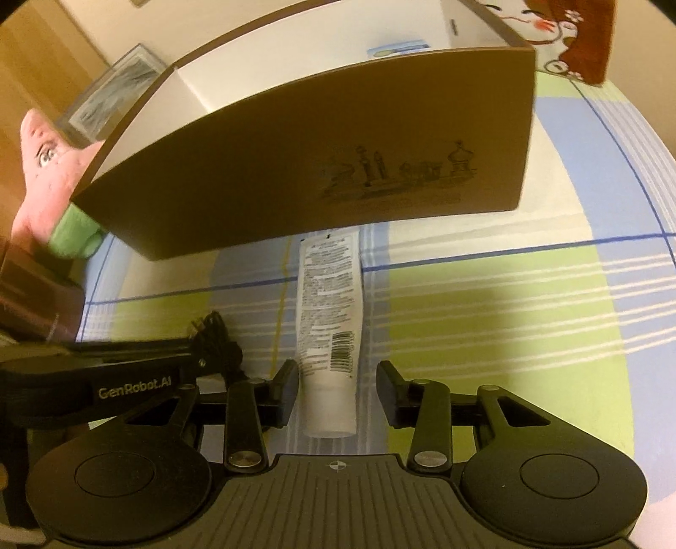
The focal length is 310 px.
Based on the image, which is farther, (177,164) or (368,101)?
(177,164)

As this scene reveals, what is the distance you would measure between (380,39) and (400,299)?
0.984 feet

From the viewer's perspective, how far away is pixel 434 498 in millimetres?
46

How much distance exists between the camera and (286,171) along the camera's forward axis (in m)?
0.172

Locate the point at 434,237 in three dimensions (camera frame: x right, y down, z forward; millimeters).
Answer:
(65, -36, 199)

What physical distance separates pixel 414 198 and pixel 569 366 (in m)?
0.138

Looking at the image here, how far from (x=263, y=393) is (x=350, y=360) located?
5.4cm

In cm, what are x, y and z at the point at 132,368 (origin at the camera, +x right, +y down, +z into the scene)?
(-8.0, 3.0, 10.2)

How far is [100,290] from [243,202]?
0.265 m

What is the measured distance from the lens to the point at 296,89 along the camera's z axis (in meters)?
0.120

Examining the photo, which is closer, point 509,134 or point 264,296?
point 509,134

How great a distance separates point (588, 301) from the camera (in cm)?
14.6

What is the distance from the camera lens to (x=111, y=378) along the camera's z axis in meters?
0.091

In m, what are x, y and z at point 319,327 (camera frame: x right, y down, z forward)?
(-0.008, 0.018, 0.157)

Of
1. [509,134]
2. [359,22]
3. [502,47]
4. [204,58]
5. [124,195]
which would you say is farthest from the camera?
[204,58]

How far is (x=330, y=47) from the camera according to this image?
284 mm

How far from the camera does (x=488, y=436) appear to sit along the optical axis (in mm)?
67

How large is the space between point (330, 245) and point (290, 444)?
0.132 m

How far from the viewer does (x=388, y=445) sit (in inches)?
6.11

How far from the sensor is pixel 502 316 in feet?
0.538

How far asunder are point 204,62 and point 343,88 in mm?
315

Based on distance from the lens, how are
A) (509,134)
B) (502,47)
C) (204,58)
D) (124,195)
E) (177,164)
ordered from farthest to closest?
(204,58)
(124,195)
(177,164)
(509,134)
(502,47)

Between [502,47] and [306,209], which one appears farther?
[306,209]
